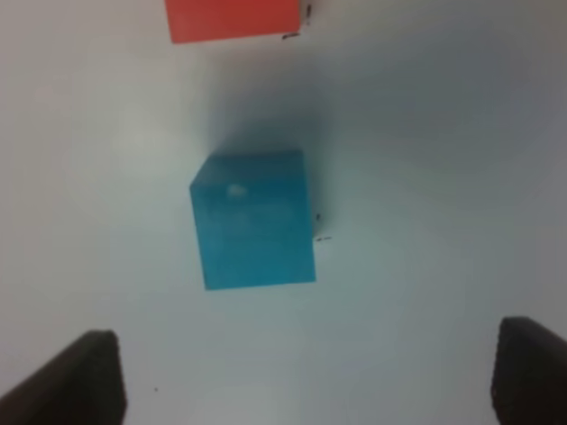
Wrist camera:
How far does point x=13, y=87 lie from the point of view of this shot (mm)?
213 mm
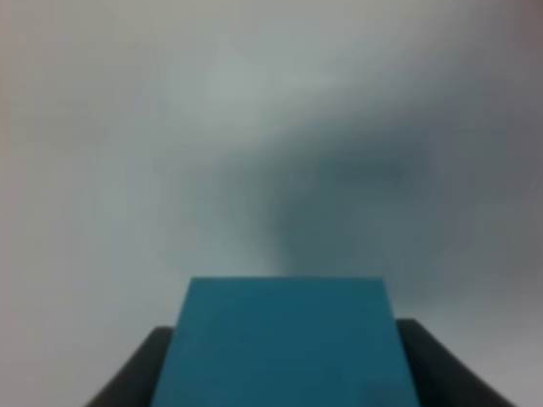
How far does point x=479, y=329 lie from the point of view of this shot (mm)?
167 mm
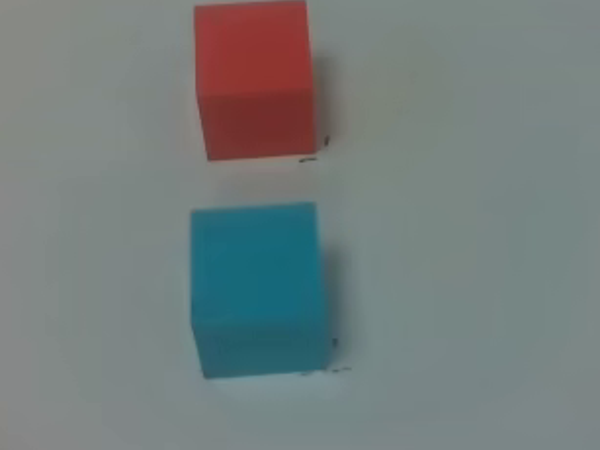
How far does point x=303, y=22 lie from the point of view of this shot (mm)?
414 mm
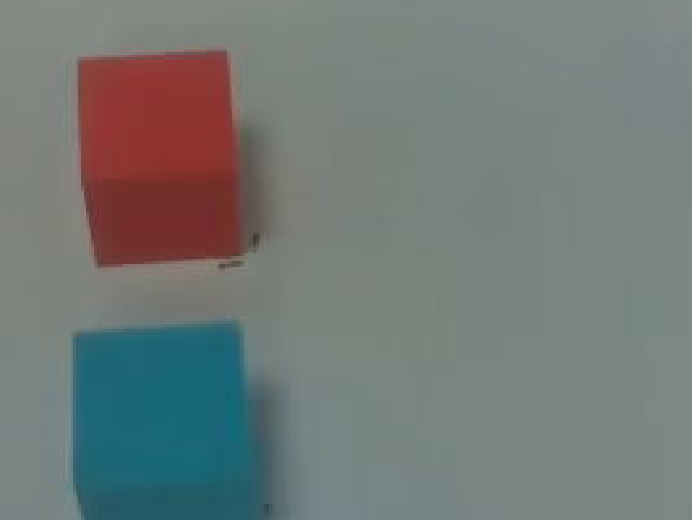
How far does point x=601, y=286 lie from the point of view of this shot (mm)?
430 mm
